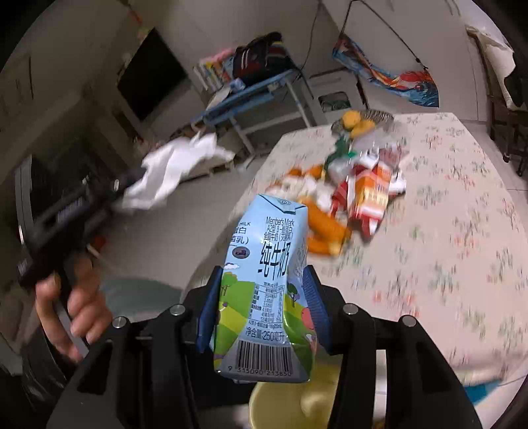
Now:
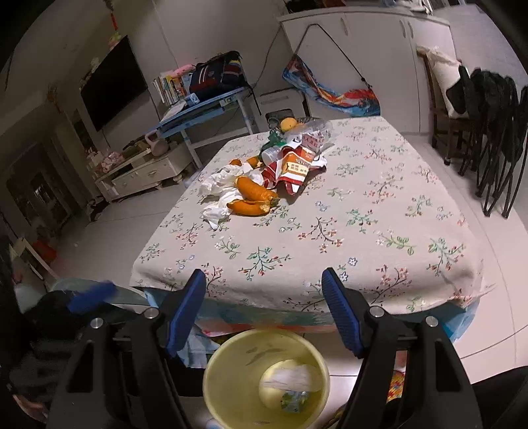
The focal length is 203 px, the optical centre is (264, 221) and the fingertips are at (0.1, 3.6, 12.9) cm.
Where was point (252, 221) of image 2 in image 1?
[319, 263]
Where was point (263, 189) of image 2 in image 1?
[334, 223]
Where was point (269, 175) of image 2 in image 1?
[339, 199]
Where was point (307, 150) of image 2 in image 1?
[383, 167]
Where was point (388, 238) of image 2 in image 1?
[466, 313]
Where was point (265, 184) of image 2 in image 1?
[334, 210]
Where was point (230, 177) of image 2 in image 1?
[292, 196]
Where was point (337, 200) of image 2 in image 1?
[420, 246]
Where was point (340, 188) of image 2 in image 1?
[422, 226]
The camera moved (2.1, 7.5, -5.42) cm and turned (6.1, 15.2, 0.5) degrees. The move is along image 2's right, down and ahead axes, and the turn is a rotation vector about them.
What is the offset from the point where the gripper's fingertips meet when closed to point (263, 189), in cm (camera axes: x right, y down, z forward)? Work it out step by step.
Same point in image 1: (334, 223)
Lens distortion: small
Corrected for the turn = (334, 223) rotated by (-6.1, -15.2, -0.5) degrees = (278, 244)
Parallax in y = 244 − 189 = 55 px
Pixels from centre = 244 − 221 = 23 px
Depth = (focal length × move down − pixels from centre × move ahead) / parallax = (203 × 7.5 − 23 × (-5.42)) / 55 = (1522.5 − (-124.66)) / 55 = 1647.16 / 55 = 29.9 cm
Right of the camera = (x − centre x) × depth / focal length = (263 − 264) × 29.9 / 203 = -0.1 cm
Down from the camera = (y − centre y) × depth / focal length = (189 − 221) × 29.9 / 203 = -4.7 cm
Offset = (right, down, depth) − fingertips = (-0.1, -4.7, 29.9) − (0.1, 3.6, 12.9) = (-0.2, -8.3, 17.0) cm
Would closing now pinch that exact spot? no
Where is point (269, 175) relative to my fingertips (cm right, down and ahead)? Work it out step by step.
Same point in image 1: (339, 199)
Lens distortion: small
Corrected for the turn = (339, 199) rotated by (-6.1, -15.2, -0.5) degrees = (282, 221)
Parallax in y = 221 − 175 = 46 px
Pixels from centre = 221 − 221 = 0 px
Depth = (focal length × move down − pixels from centre × move ahead) / parallax = (203 × 7.5 − 0 × (-5.42)) / 46 = (1522.5 − 0) / 46 = 1522.5 / 46 = 33.1 cm
Right of the camera = (x − centre x) × depth / focal length = (269 − 264) × 33.1 / 203 = 0.8 cm
Down from the camera = (y − centre y) × depth / focal length = (175 − 221) × 33.1 / 203 = -7.5 cm
Offset = (right, down, depth) − fingertips = (0.8, -7.5, 33.1) − (0.1, 3.6, 12.9) = (0.7, -11.1, 20.2) cm
Would closing now pinch that exact spot? no
